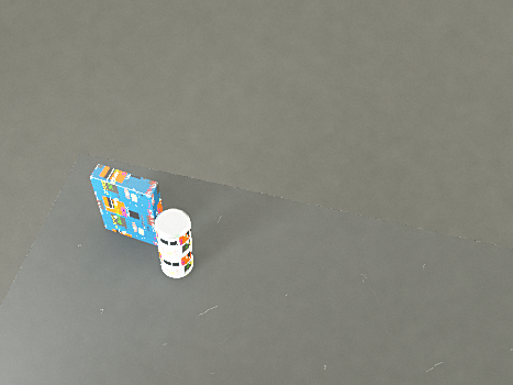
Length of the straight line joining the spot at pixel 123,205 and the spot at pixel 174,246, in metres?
0.12
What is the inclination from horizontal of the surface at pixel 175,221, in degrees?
0
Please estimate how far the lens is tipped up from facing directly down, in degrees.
36
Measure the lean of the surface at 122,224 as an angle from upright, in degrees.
0
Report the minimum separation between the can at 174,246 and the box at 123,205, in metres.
0.02
